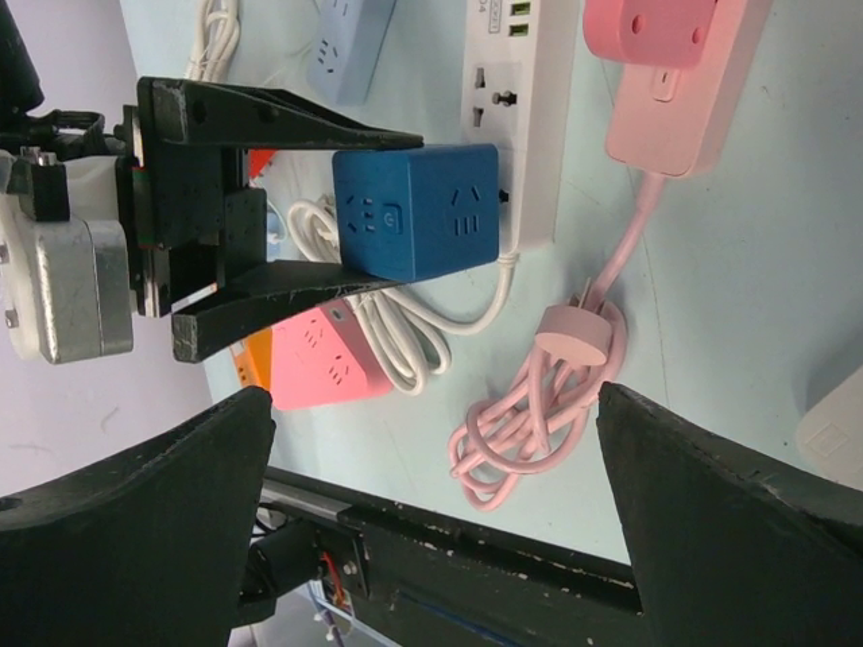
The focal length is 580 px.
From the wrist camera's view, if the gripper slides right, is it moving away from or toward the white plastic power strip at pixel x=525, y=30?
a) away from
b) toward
b) toward

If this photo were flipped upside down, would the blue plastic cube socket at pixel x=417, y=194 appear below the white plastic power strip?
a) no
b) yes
a) no

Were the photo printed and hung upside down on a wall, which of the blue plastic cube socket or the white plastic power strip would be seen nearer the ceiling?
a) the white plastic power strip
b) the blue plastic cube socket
b) the blue plastic cube socket

